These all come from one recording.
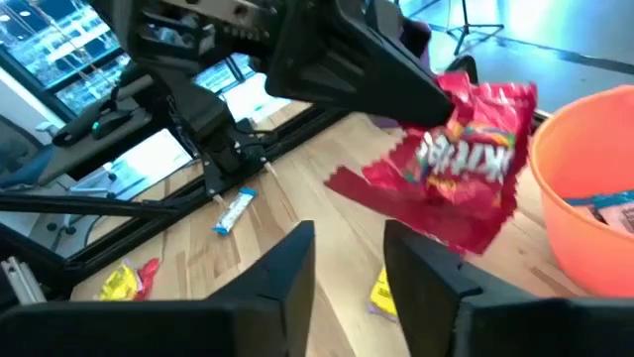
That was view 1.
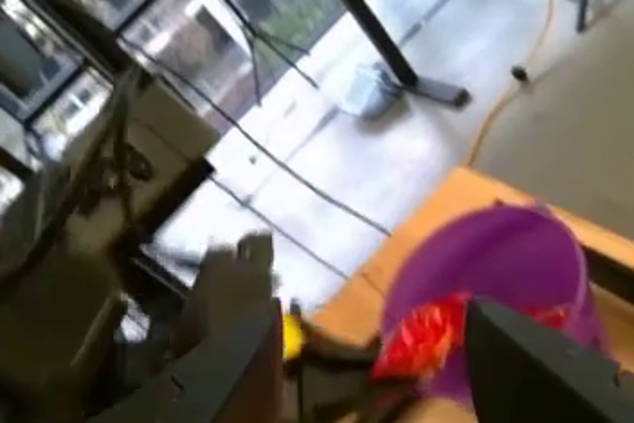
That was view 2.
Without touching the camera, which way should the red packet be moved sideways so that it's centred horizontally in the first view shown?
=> Left
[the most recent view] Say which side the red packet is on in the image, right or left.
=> Right
